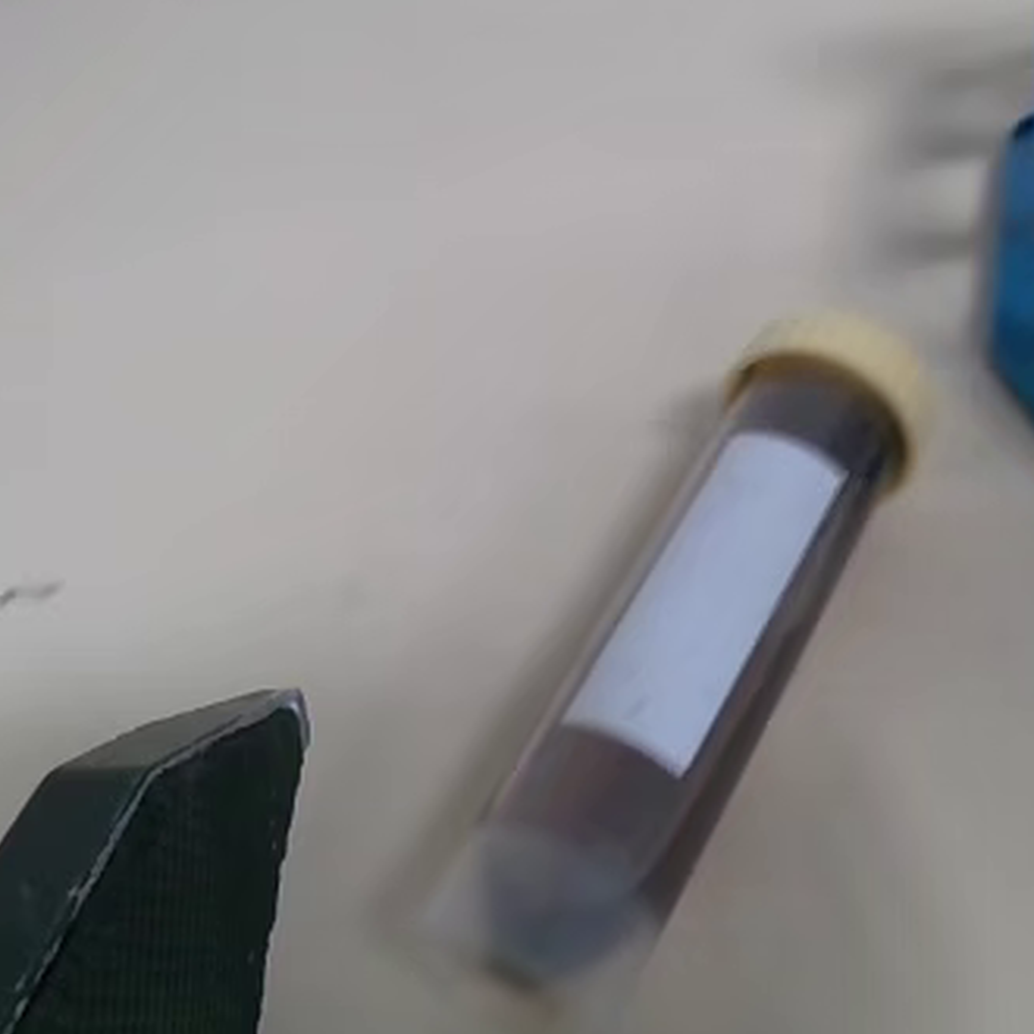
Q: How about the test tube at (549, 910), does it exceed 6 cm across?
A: No
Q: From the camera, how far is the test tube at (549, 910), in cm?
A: Approximately 14 cm
